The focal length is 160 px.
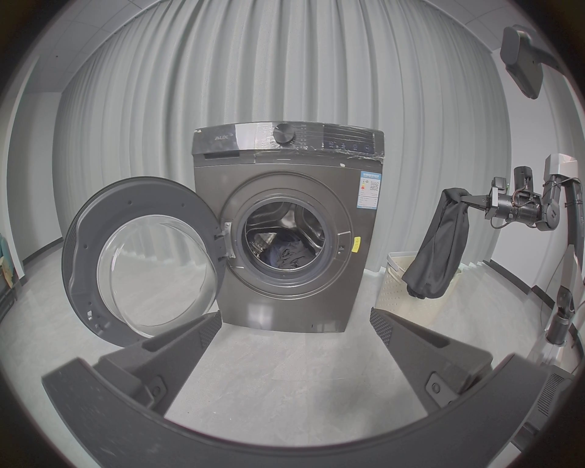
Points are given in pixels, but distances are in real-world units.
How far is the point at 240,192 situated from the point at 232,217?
0.293ft

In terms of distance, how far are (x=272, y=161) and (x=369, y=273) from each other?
1132 millimetres

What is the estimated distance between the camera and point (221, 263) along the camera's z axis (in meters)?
0.488

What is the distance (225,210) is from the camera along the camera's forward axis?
49.2 cm

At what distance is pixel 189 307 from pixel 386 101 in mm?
1492

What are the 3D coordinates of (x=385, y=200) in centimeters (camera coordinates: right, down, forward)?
(64.6, -22.8, 98.6)

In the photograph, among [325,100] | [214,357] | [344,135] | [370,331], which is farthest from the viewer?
[325,100]

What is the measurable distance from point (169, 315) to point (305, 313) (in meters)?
0.497

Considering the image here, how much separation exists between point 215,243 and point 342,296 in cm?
50.0

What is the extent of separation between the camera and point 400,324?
0.066 metres

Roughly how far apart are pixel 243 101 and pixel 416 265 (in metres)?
1.185

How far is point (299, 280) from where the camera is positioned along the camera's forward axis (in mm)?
563

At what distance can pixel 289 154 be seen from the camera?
410 millimetres

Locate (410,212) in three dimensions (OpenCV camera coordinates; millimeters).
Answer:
(854, -147, 972)

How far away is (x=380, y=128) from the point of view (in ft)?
2.789

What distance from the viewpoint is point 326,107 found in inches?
31.14

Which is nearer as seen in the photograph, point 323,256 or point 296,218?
point 323,256

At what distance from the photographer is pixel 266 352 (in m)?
0.578

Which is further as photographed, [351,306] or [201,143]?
[351,306]

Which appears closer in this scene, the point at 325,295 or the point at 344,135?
the point at 344,135

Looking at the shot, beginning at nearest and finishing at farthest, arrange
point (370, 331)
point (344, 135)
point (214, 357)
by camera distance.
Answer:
point (344, 135) < point (214, 357) < point (370, 331)

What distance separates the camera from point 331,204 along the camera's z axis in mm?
466

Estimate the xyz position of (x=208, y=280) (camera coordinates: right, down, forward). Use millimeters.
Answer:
(-226, 129, 388)
